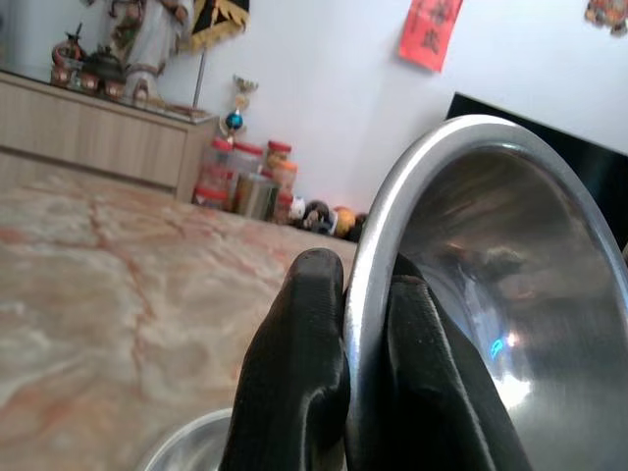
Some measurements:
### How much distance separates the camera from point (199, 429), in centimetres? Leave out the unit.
27.8

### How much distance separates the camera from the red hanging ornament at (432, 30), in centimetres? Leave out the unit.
154.8

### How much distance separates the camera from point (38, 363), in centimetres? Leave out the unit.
35.1

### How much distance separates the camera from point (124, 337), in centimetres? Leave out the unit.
41.8

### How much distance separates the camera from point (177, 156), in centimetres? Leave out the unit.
100.8

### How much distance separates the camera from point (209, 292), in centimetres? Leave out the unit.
56.0

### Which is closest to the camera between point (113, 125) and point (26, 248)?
point (26, 248)

